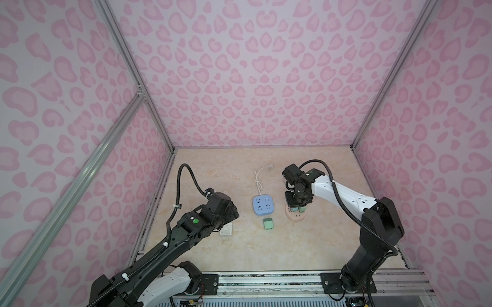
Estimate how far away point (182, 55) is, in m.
0.852
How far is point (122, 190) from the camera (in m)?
0.833
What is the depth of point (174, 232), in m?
0.514
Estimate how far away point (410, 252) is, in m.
0.841
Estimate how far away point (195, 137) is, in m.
1.209
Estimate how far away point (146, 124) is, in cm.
101.4
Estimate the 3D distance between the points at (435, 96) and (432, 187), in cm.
34.9
